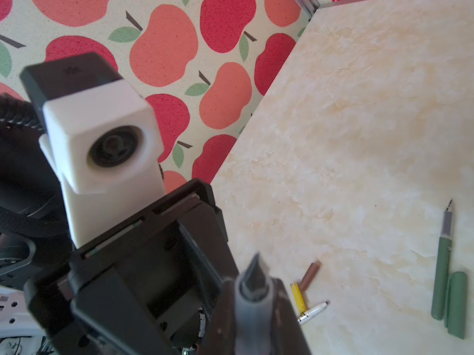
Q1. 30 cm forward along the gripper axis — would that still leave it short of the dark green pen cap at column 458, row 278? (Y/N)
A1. N

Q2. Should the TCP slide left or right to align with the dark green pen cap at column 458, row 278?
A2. right

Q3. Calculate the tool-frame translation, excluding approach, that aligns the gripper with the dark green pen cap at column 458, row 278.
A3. right 217 mm; down 150 mm

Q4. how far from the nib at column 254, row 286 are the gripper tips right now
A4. about 33 mm

